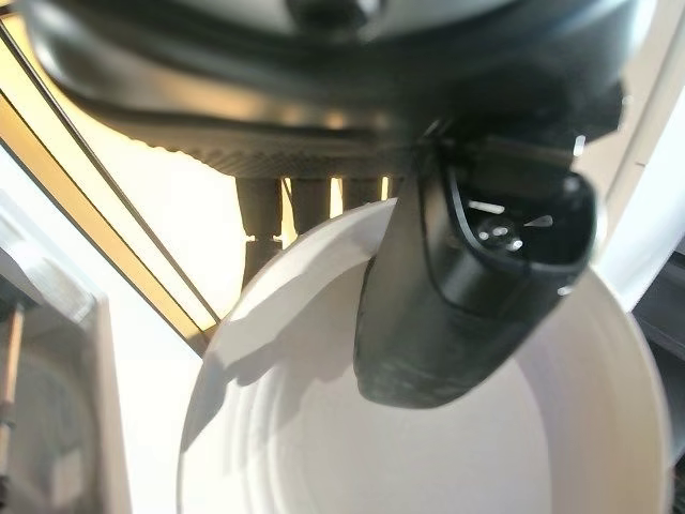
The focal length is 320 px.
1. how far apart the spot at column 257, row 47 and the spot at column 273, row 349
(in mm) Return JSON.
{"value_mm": 87}
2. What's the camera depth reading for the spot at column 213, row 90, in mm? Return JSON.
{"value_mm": 48}
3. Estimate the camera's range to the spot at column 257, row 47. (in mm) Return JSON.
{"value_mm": 43}
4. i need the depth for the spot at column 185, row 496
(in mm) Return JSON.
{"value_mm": 89}
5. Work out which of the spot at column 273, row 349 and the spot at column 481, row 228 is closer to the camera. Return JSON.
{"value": "spot at column 481, row 228"}
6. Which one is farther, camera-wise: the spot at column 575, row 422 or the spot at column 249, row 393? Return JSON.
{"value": "spot at column 575, row 422"}
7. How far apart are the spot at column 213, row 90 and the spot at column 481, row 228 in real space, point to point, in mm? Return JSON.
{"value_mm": 47}
